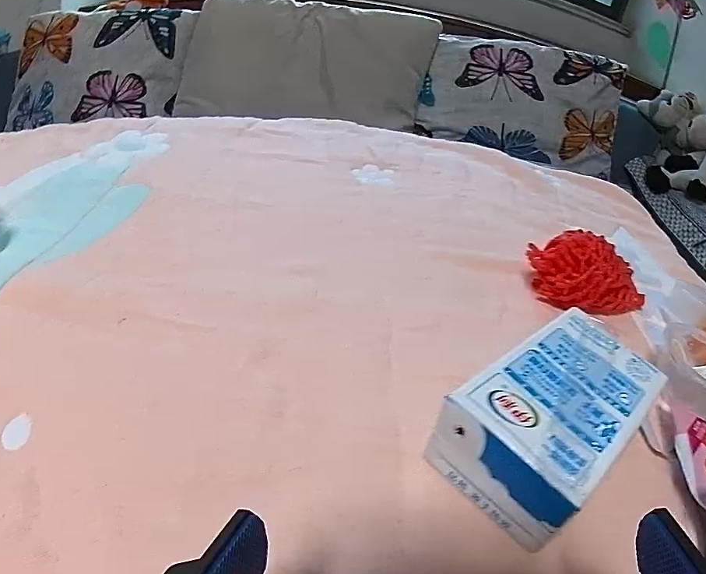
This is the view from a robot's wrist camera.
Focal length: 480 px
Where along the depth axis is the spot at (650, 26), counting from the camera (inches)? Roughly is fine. 53
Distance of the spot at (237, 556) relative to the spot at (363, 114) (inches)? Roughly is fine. 43
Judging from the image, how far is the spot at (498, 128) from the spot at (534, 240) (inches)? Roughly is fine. 32
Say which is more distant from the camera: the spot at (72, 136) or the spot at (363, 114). spot at (363, 114)
